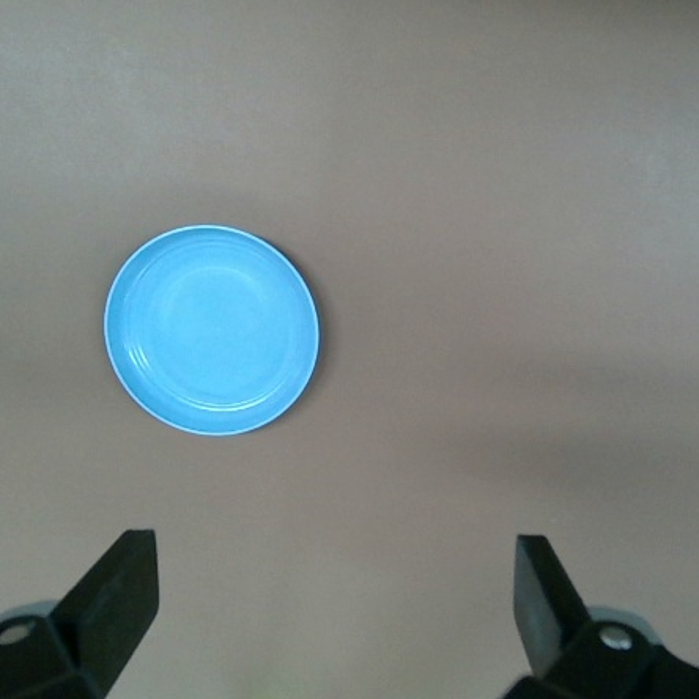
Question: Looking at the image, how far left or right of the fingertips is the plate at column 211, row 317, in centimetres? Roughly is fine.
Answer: For the plate at column 211, row 317: 15 centimetres left.

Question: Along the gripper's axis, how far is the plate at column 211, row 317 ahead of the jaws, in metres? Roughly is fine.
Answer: That'd be 0.42 metres.

